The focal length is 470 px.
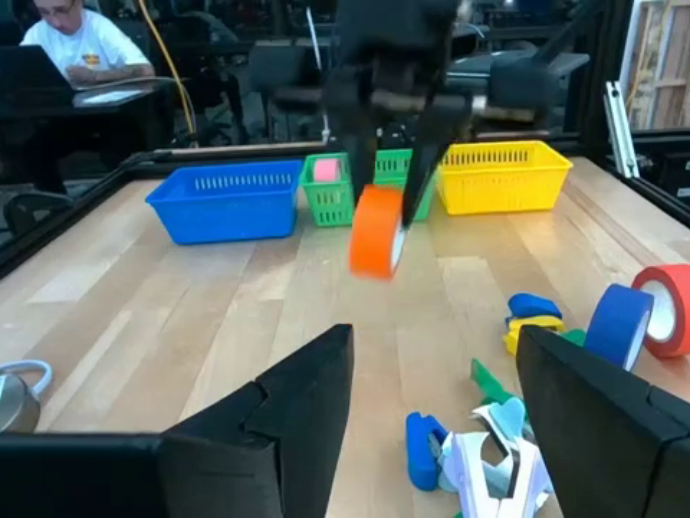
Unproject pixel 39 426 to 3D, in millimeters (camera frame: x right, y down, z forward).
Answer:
(-187, 104, 304)

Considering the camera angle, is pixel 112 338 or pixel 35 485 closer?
pixel 35 485

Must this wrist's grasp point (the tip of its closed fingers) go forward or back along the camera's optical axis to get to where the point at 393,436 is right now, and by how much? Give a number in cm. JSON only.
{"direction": "forward", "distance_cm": 15.9}

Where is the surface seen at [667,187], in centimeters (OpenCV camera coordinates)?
(52.2, -11.6, 70.2)

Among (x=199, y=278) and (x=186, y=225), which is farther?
(x=186, y=225)

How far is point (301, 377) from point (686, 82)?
368.4 cm

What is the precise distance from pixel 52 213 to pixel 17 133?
202.0 cm

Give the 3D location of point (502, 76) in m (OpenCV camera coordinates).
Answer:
(0.090, -0.103, 0.257)

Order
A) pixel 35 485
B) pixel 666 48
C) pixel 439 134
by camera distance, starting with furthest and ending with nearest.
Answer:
1. pixel 666 48
2. pixel 439 134
3. pixel 35 485

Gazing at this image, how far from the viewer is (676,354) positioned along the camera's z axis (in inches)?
11.18

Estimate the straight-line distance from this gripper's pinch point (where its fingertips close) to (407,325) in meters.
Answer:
0.257

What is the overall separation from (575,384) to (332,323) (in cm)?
30.4

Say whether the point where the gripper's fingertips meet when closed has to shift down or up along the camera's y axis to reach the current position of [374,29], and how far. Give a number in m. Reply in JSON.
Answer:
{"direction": "up", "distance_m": 0.141}

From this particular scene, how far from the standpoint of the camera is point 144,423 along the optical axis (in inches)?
11.68

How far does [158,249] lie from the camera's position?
1.714ft

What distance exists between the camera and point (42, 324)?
0.410m

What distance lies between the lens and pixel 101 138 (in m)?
2.234

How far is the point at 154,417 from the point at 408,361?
16.7cm

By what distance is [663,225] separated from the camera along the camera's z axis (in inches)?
18.63

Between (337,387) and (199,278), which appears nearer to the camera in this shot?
(337,387)

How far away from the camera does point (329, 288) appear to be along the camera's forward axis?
0.421m

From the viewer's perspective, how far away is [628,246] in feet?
1.436

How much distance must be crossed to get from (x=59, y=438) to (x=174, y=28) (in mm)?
3137

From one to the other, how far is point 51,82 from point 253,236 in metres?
2.027

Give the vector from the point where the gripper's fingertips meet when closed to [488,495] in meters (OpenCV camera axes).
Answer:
(0.041, 0.082, 0.086)

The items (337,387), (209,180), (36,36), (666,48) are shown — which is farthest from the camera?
(666,48)

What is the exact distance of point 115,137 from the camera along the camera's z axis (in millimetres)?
2196
